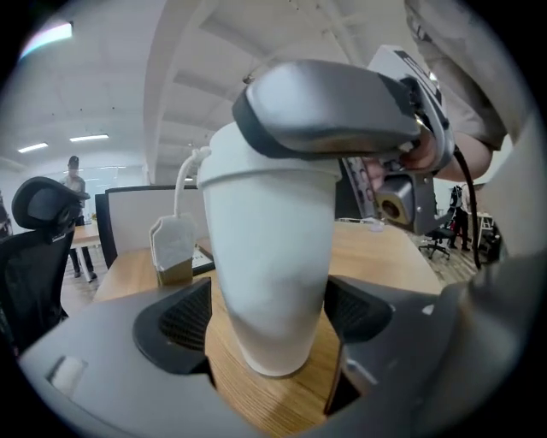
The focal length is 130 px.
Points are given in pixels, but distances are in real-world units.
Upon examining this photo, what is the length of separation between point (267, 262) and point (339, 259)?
0.350m

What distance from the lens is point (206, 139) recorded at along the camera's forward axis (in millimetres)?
4389

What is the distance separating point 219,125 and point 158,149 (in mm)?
2954

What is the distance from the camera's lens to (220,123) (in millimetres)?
3740

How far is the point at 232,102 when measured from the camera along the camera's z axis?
112.03 inches

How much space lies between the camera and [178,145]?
4279 millimetres

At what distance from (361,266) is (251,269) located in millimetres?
341

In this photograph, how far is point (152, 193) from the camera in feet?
1.381

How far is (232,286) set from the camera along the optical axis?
0.060 m

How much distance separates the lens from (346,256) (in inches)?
13.52

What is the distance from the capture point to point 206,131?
3925 millimetres

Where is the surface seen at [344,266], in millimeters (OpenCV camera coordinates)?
(188, 124, 287)

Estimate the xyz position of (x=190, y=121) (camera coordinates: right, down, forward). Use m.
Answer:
(-2.643, -3.163, 3.263)

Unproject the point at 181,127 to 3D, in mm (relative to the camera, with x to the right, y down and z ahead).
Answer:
(-3000, -3070, 3313)

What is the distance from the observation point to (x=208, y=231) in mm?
614

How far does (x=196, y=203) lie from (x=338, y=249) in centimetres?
63.4
